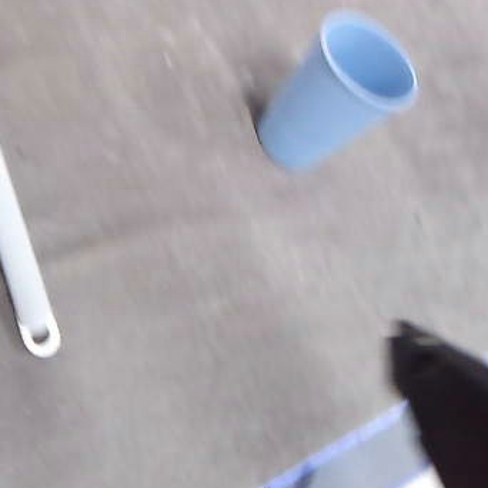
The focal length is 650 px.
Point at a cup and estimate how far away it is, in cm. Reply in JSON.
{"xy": [328, 106], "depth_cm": 45.1}
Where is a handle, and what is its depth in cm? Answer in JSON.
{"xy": [39, 333], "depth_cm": 36.3}
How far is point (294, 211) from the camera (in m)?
0.499
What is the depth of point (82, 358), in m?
0.369
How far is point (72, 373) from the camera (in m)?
0.362
